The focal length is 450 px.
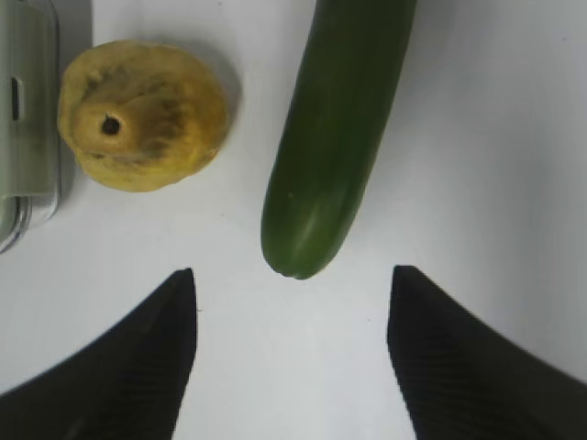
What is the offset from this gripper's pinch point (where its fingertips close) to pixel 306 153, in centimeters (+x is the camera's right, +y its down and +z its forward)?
(0.6, -4.6, 6.6)

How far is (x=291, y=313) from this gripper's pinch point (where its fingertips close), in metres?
0.117

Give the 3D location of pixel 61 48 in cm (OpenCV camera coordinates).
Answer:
(-12.5, -8.3, 24.2)

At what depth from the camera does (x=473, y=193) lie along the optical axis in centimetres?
21.3

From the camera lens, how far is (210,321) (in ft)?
0.796

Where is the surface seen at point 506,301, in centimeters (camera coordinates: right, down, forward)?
(10.0, 4.6, 21.4)

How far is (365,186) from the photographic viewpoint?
20.1 cm

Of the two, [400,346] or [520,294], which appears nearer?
[400,346]

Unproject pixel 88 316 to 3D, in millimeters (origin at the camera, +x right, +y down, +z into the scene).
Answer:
(-116, 64, 255)

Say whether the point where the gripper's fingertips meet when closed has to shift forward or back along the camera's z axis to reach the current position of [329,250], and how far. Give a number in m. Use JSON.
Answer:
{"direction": "forward", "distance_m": 0.074}

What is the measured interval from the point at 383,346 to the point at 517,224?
0.087m

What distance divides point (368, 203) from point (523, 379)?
0.506 feet

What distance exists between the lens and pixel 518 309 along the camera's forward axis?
214mm

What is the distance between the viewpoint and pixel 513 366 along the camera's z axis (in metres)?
0.075

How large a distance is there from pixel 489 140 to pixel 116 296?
0.210m

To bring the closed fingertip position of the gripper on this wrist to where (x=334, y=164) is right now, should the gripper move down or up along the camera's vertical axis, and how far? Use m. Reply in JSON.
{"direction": "up", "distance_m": 0.041}

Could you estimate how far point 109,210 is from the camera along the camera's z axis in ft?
0.809

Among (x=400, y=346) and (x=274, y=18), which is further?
(x=274, y=18)

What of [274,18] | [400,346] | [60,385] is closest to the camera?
[60,385]

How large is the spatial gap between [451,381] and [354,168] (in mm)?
117

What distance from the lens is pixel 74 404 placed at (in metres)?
0.064

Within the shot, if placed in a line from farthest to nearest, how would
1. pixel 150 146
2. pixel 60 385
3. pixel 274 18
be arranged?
pixel 274 18, pixel 150 146, pixel 60 385

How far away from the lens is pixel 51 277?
0.257m

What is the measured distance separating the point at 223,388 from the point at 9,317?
133 millimetres

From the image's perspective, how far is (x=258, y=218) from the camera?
233 millimetres

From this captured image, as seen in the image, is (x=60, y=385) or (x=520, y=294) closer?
(x=60, y=385)
